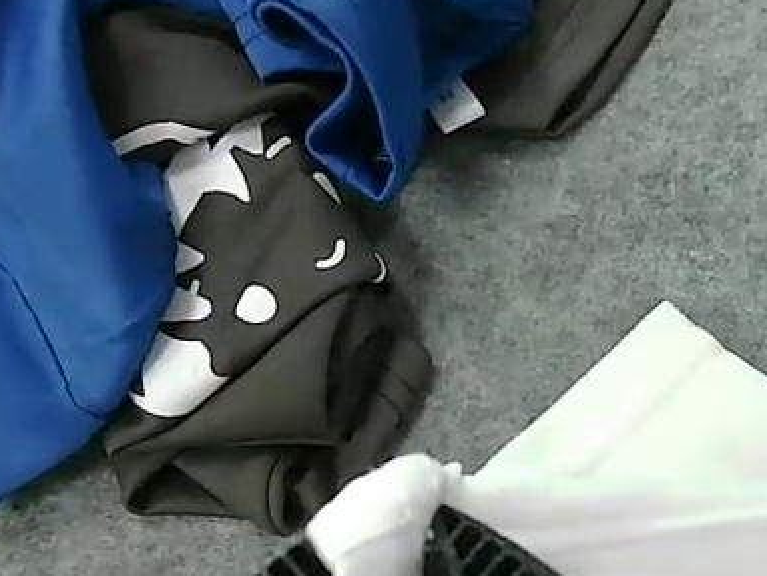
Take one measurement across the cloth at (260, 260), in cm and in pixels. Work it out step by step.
Actual size ≈ 12.2 cm
Edges: (252, 70), (273, 530)
Size in pixels = √((273 - 252)² + (530 - 70)²) = 460 px
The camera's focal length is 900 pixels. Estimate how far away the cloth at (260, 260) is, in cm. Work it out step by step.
Depth = focal length × actual size / size in pixels = 900 × 12.2 / 460 = 23.9 cm
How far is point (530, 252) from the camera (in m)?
0.258
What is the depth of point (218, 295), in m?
0.237
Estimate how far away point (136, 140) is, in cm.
23.8
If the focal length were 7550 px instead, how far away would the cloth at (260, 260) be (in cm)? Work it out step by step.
Depth = focal length × actual size / size in pixels = 7550 × 12.2 / 460 = 200.2 cm
